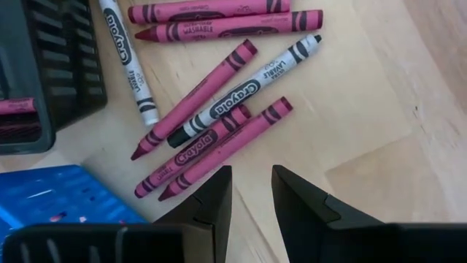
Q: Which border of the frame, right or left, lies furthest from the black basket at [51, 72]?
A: Right
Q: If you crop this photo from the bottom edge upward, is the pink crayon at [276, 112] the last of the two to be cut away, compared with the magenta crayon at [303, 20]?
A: No
